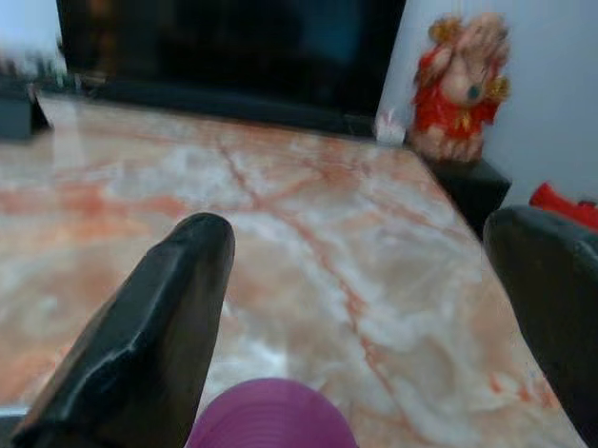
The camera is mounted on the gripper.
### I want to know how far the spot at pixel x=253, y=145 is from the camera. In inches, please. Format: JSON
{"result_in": 26.7}

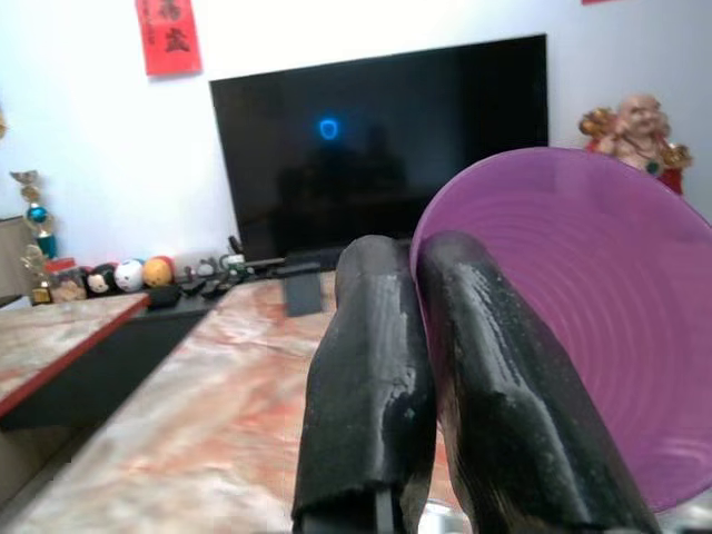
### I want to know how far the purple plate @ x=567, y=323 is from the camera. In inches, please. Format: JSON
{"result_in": 5.1}

